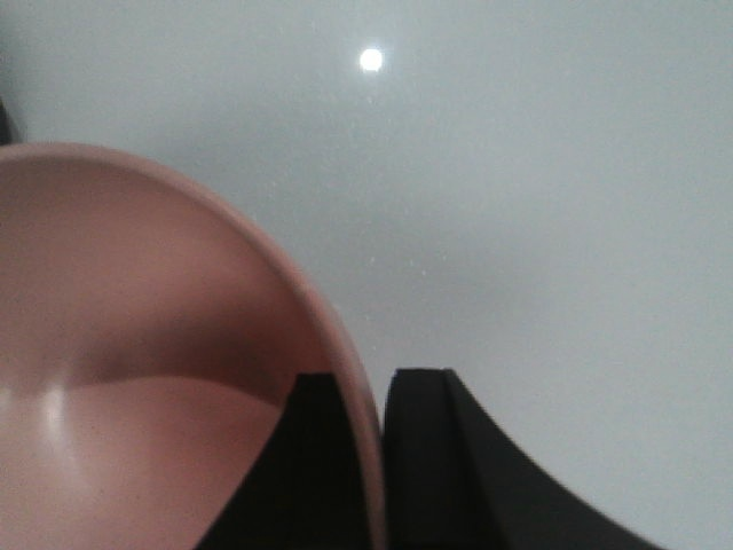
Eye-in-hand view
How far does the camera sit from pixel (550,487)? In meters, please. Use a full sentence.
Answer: The estimated depth of pixel (550,487) from the camera is 0.077 m.
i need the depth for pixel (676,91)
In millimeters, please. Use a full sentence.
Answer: Looking through the camera, pixel (676,91) is about 256 mm away.
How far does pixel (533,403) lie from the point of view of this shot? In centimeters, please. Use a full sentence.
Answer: Pixel (533,403) has a depth from the camera of 23.5 cm.
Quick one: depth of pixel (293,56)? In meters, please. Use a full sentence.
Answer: The camera sees pixel (293,56) at a depth of 0.273 m.
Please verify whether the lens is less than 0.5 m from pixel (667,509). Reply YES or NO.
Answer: YES
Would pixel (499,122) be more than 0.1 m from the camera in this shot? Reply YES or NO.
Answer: YES
